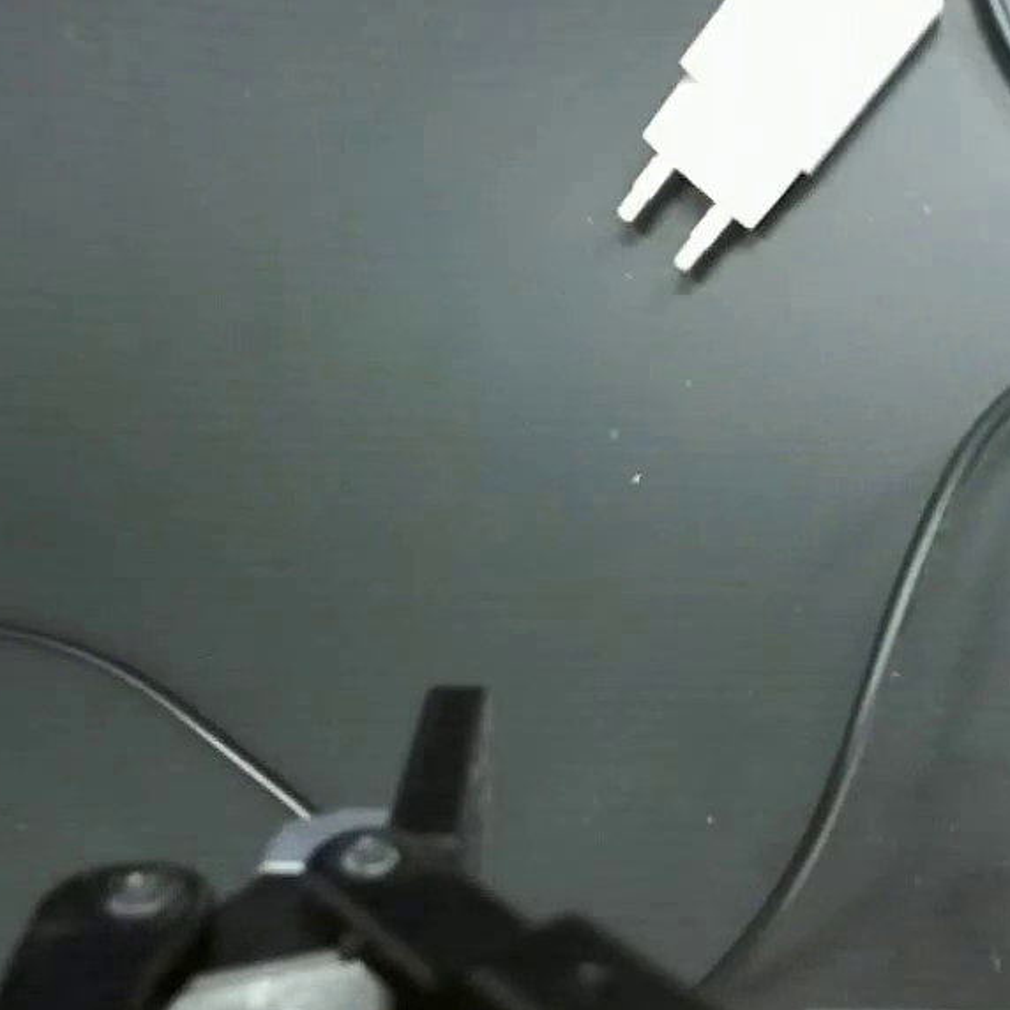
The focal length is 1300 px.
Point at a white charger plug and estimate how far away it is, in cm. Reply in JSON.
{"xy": [800, 46], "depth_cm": 30.7}
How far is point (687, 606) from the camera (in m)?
0.349
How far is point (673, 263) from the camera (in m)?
0.334
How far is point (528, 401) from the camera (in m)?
0.352
